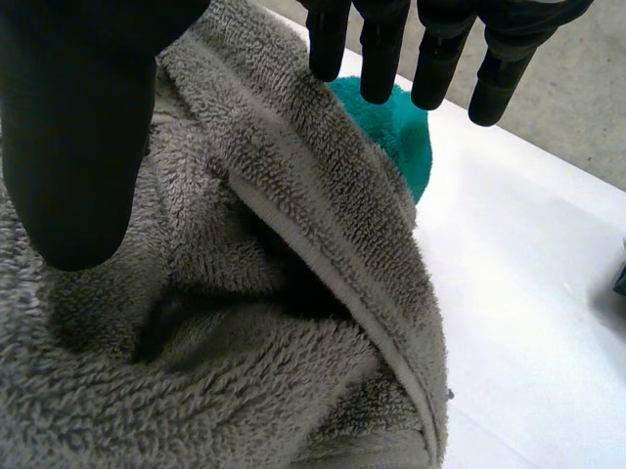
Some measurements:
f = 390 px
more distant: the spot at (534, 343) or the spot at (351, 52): the spot at (351, 52)
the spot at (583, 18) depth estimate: 0.499 m
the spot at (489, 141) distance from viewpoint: 0.524 m
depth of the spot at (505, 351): 0.239 m
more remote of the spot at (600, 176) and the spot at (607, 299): the spot at (600, 176)
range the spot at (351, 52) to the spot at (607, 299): 0.495 m
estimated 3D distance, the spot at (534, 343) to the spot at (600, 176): 0.457 m
